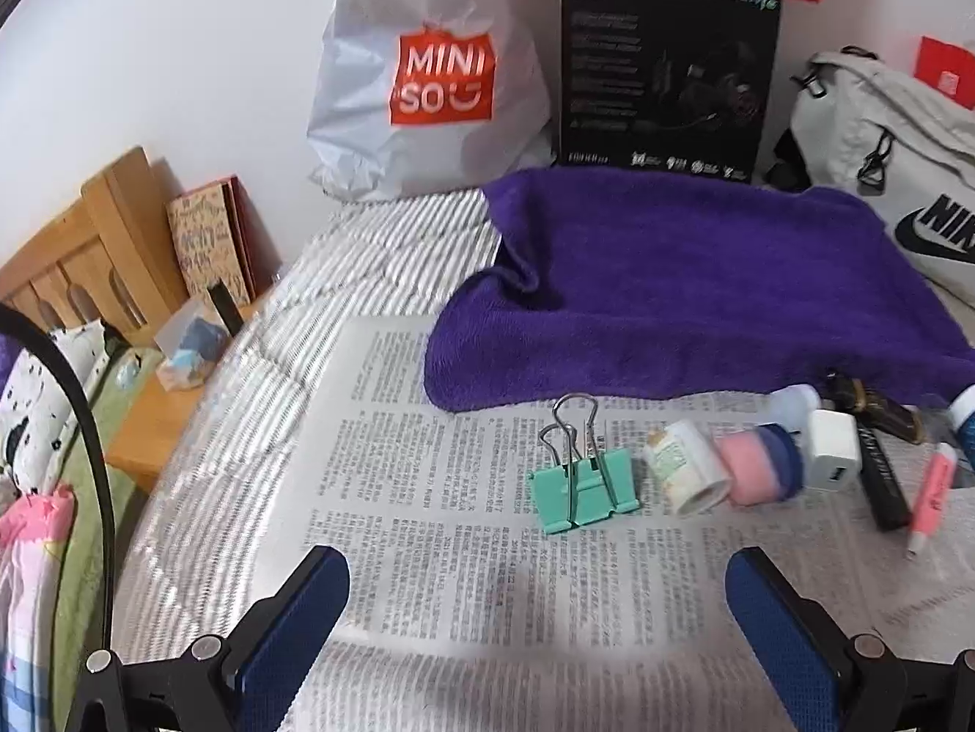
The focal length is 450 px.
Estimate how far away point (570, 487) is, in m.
0.175
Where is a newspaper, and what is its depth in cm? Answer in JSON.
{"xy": [510, 694], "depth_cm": 13.5}
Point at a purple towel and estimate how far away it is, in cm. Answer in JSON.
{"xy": [620, 284], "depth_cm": 27.6}
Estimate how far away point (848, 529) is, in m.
0.171
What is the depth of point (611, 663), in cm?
14.2
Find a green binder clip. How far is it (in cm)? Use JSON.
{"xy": [580, 493], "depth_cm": 17.9}
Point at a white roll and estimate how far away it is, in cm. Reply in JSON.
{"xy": [685, 463], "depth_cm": 17.0}
